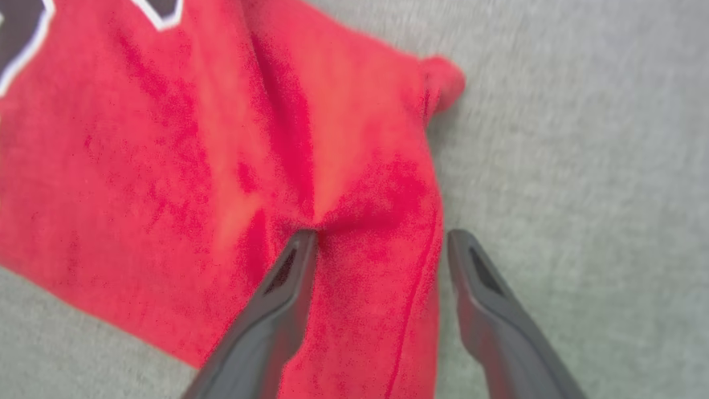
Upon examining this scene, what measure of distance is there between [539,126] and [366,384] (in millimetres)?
99

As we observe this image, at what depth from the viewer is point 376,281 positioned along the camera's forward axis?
11.4 cm

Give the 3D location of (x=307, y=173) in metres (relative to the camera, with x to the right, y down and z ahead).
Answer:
(-0.013, -0.008, 0.114)

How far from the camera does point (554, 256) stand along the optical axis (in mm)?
115

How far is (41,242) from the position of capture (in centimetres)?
12.8

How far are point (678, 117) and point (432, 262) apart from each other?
93 mm

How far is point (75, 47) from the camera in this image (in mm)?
119

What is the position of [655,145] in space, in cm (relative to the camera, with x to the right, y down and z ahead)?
(9.5, -1.7, 11.7)

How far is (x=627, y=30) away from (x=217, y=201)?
146mm

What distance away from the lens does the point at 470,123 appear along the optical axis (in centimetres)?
12.9

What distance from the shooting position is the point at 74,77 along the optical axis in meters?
0.12

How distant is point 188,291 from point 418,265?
0.07 m

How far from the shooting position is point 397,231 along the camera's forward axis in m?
0.11

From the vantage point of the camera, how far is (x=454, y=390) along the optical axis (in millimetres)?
112

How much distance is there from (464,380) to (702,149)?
10.3 centimetres

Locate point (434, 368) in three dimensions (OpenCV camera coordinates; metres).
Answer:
(0.024, 0.051, 0.114)

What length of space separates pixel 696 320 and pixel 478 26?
11.5cm

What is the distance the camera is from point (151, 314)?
13.1cm
